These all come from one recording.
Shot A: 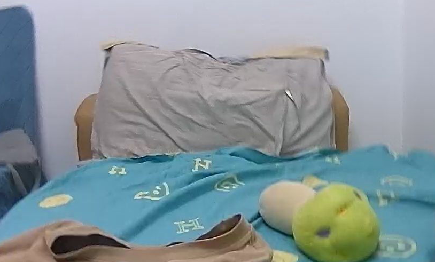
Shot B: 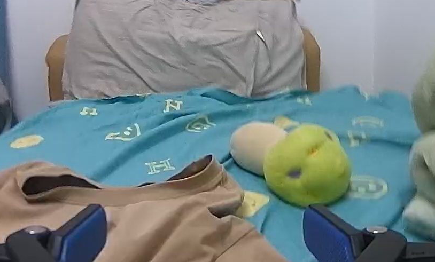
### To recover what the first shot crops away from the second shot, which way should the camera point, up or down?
Down.

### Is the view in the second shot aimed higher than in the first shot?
No.

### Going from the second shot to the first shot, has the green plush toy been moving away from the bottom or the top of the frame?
The top.

